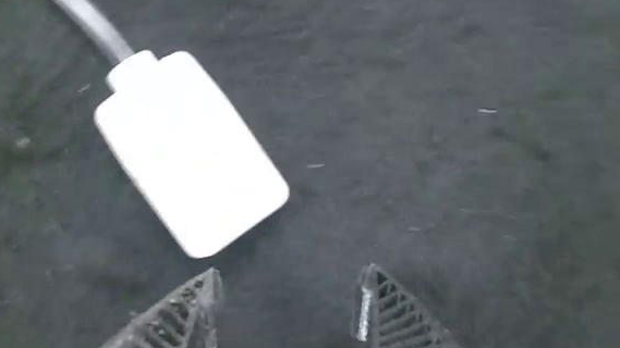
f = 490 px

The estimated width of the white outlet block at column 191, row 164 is 3.3 cm.
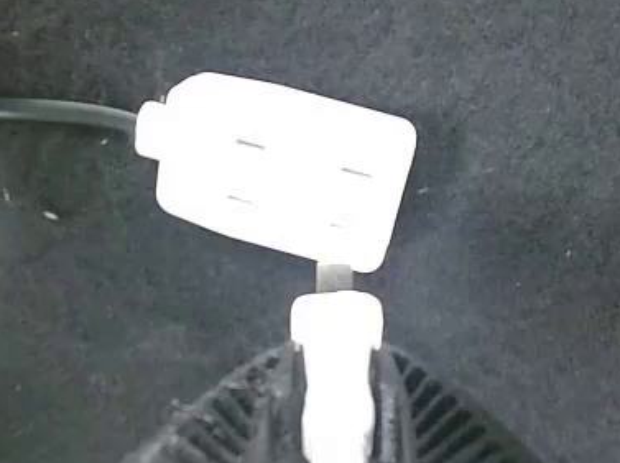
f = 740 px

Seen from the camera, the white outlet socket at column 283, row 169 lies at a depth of 14.9 cm.
